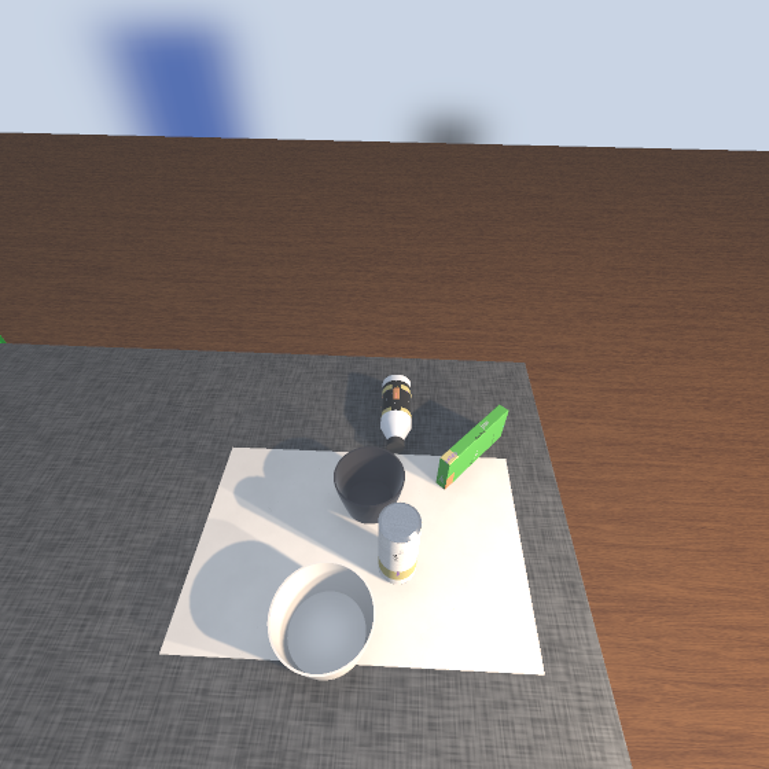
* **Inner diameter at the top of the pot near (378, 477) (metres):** 0.099
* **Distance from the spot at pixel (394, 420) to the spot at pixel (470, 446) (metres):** 0.136
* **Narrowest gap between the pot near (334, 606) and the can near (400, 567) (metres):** 0.036
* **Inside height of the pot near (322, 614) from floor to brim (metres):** 0.066
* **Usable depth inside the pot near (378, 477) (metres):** 0.070
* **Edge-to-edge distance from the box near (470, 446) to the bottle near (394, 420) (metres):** 0.072
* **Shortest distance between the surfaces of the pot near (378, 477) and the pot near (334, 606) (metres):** 0.080
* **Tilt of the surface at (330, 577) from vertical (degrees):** 9
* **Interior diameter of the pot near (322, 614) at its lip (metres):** 0.120
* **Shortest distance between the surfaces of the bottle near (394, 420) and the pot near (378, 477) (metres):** 0.043
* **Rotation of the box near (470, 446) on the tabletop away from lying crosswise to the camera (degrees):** 45
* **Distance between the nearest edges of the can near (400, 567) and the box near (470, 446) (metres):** 0.121
